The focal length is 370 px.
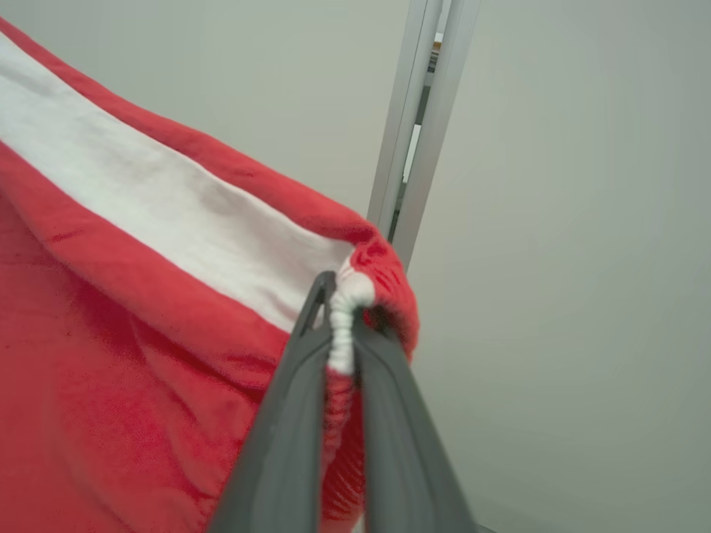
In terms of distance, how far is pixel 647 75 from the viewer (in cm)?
38.3

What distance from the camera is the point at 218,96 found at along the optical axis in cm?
52.2

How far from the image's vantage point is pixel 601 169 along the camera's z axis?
42.4cm

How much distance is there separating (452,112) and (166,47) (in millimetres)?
429

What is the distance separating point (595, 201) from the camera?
0.436 metres

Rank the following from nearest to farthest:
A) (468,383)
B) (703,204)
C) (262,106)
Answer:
(703,204) → (262,106) → (468,383)

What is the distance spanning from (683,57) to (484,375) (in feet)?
1.484

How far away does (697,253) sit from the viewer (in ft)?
1.383

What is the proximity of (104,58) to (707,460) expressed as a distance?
1087mm

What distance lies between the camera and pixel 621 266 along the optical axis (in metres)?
0.450

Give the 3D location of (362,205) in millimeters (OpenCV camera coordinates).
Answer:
(10, -88, 517)

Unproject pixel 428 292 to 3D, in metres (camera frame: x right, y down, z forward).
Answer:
(0.106, 0.037, 0.533)

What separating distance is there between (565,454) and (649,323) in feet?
0.791

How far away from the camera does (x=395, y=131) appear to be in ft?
1.564

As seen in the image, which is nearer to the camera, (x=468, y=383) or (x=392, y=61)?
(x=392, y=61)

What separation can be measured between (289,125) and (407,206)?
203mm

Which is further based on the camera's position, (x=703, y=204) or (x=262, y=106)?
(x=262, y=106)

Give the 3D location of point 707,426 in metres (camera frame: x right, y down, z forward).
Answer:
(0.479, 0.219, 0.481)

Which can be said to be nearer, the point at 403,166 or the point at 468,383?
the point at 403,166

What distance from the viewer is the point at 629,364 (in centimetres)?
48.5

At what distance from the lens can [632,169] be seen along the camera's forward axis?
415 mm

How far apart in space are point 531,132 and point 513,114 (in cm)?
3.1

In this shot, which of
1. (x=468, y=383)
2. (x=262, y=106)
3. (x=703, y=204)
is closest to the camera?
(x=703, y=204)
